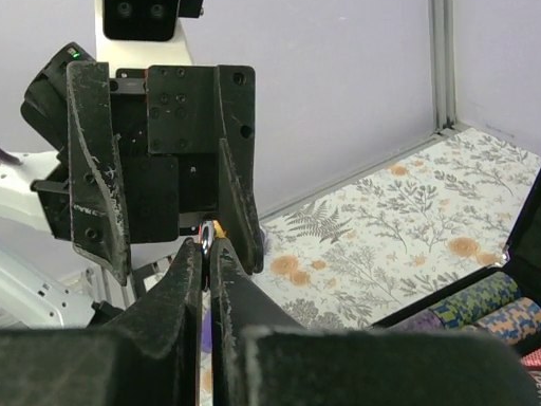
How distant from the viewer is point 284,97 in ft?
2.809

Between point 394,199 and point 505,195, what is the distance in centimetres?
16.6

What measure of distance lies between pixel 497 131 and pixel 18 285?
864mm

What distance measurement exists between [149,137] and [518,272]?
1.735 feet

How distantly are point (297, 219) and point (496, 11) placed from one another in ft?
1.566

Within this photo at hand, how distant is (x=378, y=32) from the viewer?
0.869 meters

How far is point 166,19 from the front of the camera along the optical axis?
25.0cm

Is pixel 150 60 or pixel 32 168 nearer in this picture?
pixel 150 60

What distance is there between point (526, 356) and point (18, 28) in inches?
30.56

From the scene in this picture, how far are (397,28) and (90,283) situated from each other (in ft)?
2.450

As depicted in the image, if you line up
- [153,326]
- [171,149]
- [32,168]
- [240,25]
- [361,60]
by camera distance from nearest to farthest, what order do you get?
[153,326] → [171,149] → [32,168] → [240,25] → [361,60]

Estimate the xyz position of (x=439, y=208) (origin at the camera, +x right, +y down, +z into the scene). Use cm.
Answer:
(27.1, 0.9, 78.7)

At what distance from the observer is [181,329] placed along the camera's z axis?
0.251 feet

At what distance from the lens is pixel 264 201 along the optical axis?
37.58 inches

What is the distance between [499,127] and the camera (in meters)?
0.911

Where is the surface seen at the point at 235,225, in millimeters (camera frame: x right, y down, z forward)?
(-17, 11, 215)

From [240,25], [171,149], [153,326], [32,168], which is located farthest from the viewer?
[240,25]

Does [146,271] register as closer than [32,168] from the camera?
No

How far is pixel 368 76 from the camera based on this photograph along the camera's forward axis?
90.7 centimetres

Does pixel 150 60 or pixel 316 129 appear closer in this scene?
pixel 150 60

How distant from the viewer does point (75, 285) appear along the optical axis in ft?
2.706

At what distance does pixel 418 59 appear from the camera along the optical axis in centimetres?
93.7

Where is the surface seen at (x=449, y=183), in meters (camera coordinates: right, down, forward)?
(0.304, -0.034, 0.834)
